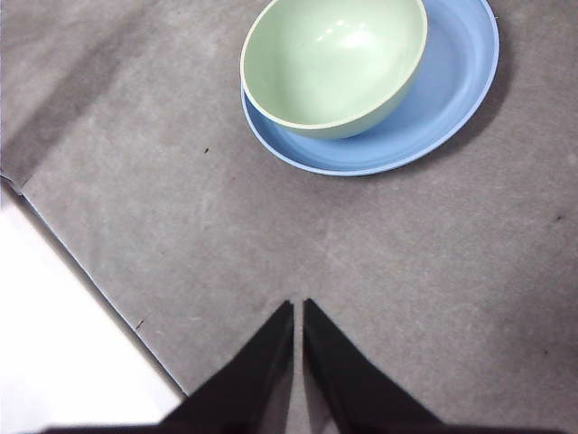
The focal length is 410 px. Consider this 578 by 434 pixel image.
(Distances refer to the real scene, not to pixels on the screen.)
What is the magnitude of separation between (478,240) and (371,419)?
232 mm

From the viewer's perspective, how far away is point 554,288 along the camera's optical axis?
24.9 cm

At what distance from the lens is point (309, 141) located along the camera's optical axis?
0.333 meters

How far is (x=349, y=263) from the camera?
29.3 cm

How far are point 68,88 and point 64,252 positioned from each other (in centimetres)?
19.7

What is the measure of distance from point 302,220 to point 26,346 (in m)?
0.267

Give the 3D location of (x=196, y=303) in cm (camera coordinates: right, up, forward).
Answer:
(-7.9, -6.9, 32.1)

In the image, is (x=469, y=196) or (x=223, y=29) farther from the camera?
(x=223, y=29)

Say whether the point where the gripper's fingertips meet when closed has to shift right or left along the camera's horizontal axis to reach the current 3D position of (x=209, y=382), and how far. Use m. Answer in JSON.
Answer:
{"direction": "left", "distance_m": 0.018}

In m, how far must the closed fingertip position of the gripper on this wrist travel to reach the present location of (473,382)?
0.178

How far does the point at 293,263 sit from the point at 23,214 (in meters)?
0.294

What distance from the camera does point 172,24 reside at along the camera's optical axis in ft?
1.444

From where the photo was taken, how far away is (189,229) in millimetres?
347

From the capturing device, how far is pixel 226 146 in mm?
364

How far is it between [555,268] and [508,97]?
0.128m

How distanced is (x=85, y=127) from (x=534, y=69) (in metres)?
0.415

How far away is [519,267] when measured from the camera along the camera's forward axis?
25.9cm

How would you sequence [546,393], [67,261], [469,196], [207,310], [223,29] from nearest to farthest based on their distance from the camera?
1. [546,393]
2. [469,196]
3. [207,310]
4. [67,261]
5. [223,29]

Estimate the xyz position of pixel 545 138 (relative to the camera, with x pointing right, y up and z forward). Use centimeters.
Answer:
(17.1, 5.3, 28.1)

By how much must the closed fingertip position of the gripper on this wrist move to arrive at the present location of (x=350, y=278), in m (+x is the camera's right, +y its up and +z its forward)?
(0.038, -0.015, 0.166)

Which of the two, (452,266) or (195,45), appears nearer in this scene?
(452,266)

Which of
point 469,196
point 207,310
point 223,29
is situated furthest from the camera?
point 223,29

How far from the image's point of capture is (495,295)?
258 mm

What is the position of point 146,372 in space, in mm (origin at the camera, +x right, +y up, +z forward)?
(-115, -120, 314)

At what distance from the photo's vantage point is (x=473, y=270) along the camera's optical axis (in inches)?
10.47

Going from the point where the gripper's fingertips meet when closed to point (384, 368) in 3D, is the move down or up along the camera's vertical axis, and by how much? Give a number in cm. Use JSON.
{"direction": "down", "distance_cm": 6.9}

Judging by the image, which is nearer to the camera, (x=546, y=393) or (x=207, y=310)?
(x=546, y=393)
